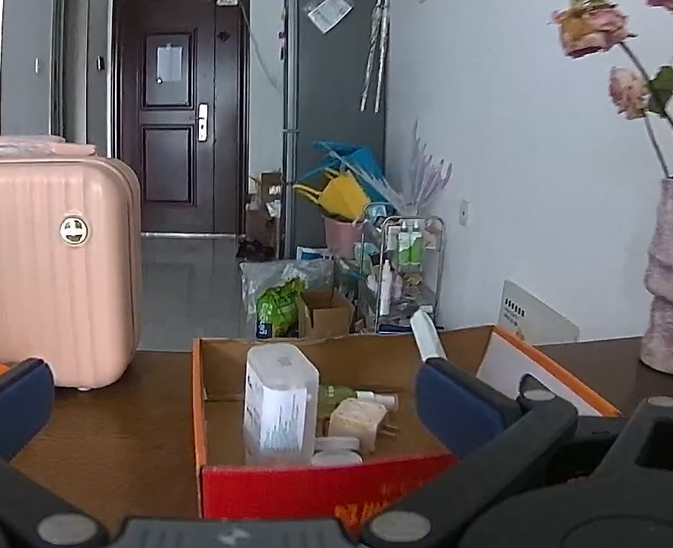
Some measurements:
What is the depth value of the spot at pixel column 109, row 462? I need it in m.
0.44 m
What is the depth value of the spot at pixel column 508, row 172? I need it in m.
1.67 m
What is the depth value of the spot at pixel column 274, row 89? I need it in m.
4.64 m
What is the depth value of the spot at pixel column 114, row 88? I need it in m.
4.41 m
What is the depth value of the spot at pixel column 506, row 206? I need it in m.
1.70 m
